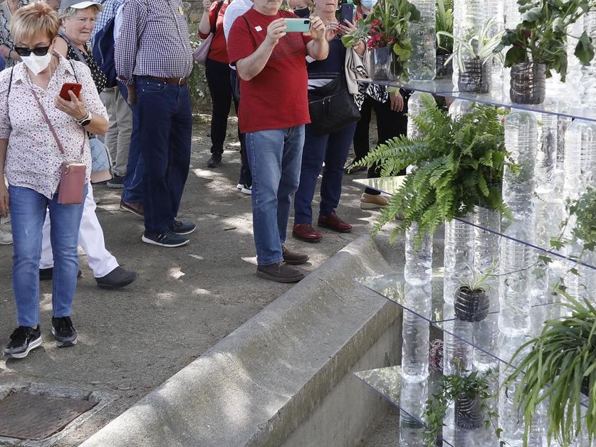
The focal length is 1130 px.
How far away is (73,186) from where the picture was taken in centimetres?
609

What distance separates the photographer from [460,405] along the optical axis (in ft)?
14.3

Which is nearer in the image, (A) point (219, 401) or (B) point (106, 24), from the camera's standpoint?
(A) point (219, 401)

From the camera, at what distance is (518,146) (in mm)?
4115

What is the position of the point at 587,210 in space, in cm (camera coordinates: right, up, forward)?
(92, 4, 355)

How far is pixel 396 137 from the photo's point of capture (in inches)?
173

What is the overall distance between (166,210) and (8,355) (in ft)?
7.99

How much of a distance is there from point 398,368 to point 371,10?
1.56 meters

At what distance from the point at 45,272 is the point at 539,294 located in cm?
434

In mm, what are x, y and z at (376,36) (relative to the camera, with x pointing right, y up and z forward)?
(313, 747, 4472)

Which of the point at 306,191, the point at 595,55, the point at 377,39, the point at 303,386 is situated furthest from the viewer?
the point at 306,191

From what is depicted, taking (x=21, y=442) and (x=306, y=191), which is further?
(x=306, y=191)

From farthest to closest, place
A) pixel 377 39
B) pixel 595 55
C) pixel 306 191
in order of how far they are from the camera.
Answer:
pixel 306 191
pixel 377 39
pixel 595 55

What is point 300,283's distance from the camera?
671 centimetres

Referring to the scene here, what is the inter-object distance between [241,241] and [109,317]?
191cm

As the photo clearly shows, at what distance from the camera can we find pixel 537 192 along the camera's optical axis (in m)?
4.12

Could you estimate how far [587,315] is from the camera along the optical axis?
3.64 meters

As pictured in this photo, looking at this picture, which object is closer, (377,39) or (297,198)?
(377,39)

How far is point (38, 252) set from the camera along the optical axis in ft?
19.9

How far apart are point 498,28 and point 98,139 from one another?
3.93 meters

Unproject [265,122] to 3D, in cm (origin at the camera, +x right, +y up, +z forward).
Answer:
(-21, 66, 732)

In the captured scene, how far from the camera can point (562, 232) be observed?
12.5 ft

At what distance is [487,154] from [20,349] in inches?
124
